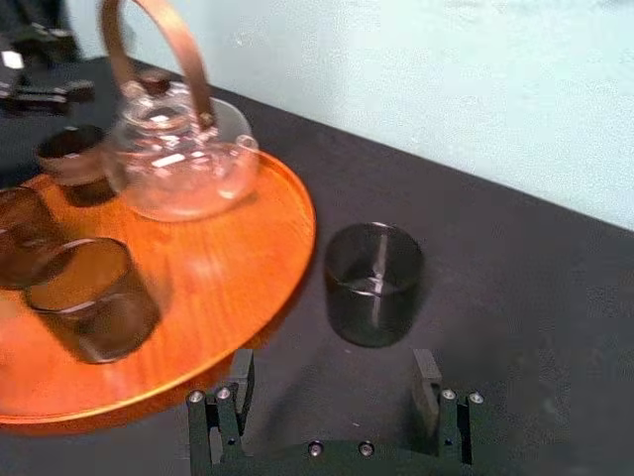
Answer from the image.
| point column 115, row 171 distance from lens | 0.350 metres |
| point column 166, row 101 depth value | 0.341 metres |
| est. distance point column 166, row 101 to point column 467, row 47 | 0.275 metres |
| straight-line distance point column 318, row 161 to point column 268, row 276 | 0.183 metres |
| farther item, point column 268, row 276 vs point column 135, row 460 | point column 268, row 276 |
